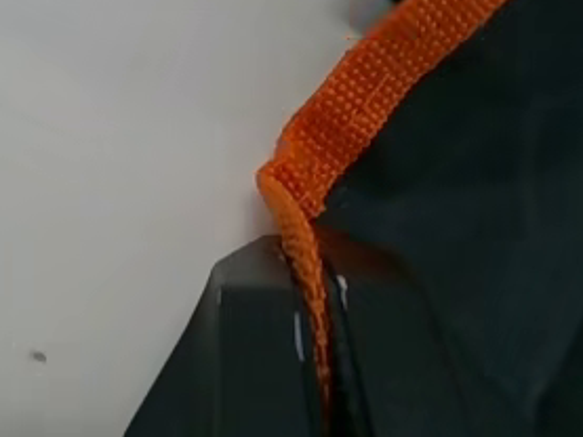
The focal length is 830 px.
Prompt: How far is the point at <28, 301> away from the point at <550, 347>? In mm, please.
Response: 64 mm

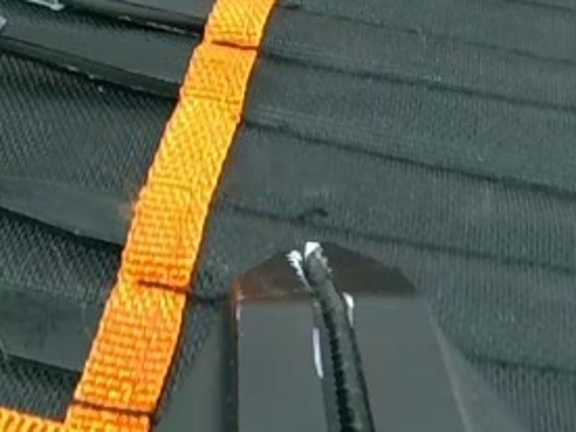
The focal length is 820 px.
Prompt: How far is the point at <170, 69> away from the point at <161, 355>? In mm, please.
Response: 51 mm

